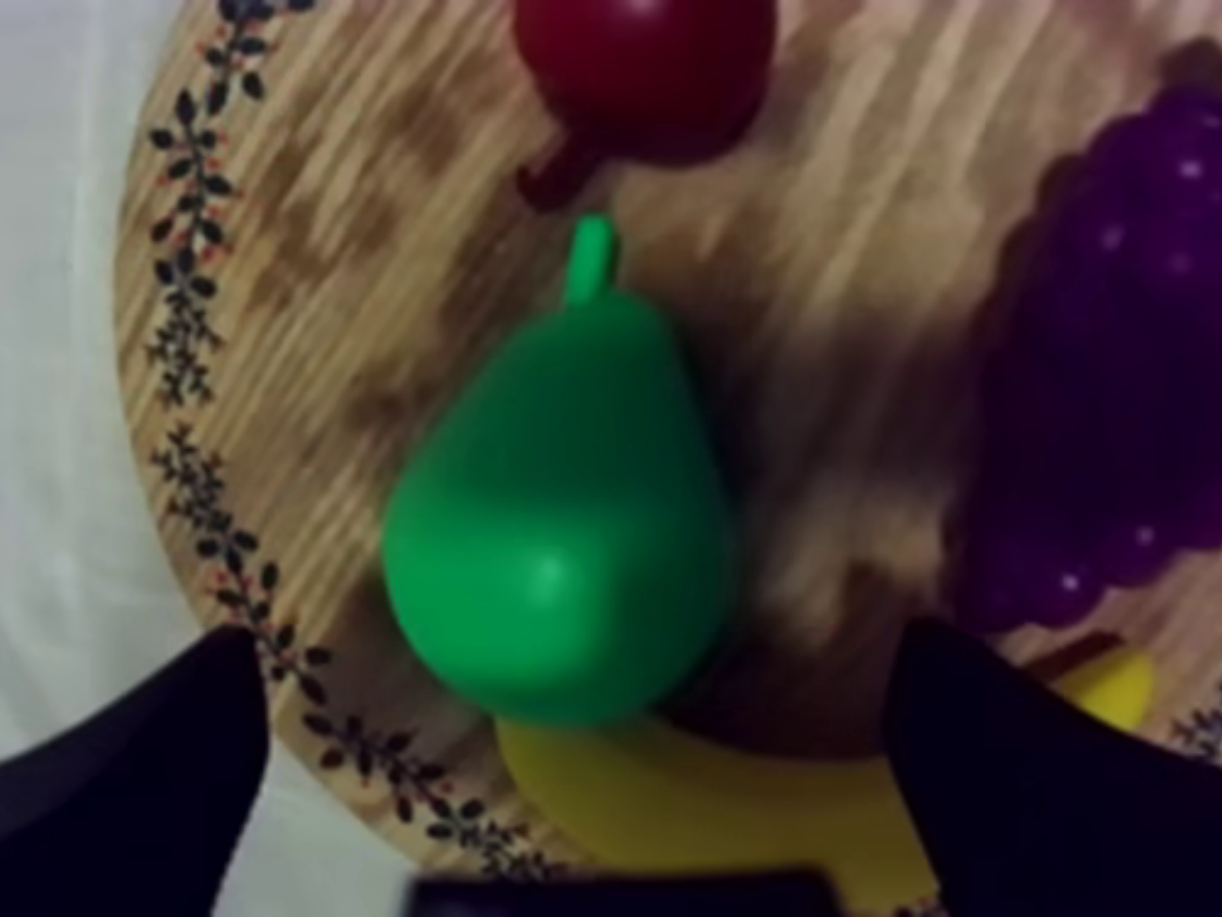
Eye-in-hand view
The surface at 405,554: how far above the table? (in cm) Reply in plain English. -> It's 5.7 cm up.
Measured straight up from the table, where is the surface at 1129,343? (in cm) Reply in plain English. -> It's 5.1 cm up.
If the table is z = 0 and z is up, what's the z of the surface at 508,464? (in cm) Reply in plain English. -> It's 5.6 cm up.
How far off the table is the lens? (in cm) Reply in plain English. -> The camera is at 20.9 cm.
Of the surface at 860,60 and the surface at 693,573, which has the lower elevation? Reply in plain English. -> It's the surface at 860,60.
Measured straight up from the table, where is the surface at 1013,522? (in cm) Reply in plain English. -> It's 3.3 cm up.
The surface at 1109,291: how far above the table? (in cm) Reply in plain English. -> It's 5.0 cm up.
